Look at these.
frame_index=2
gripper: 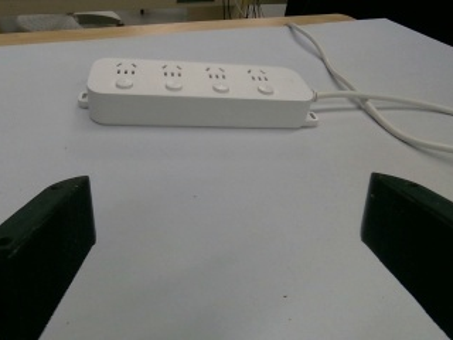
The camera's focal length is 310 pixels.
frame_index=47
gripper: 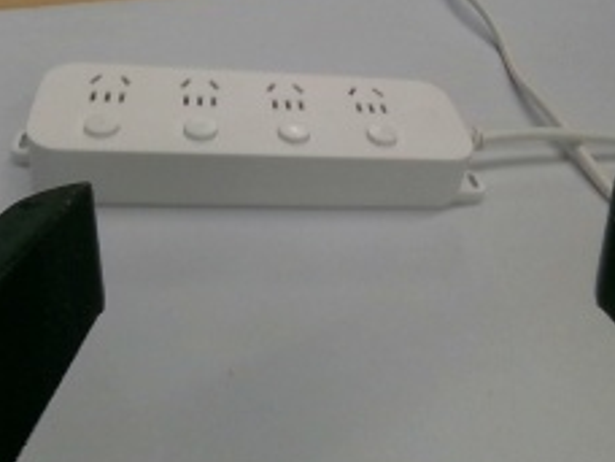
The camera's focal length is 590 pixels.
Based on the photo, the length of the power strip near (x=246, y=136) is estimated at 19.9 centimeters.
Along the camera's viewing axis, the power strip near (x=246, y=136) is 25.9 centimeters out.
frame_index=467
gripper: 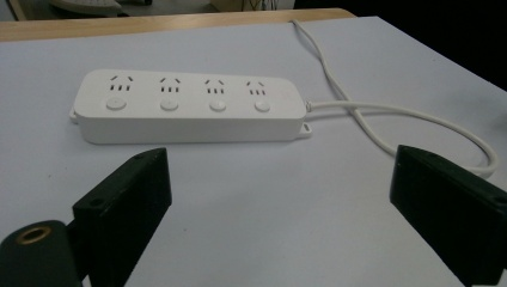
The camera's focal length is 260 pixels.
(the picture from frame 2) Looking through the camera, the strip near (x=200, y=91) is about 26.6 centimeters away.
